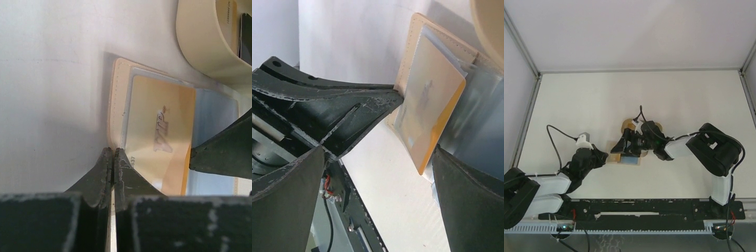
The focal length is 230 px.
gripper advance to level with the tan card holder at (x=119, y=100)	2.9 cm
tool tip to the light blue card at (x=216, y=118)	11.4 cm
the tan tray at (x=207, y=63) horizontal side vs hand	right
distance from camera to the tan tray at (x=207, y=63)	19.3 cm
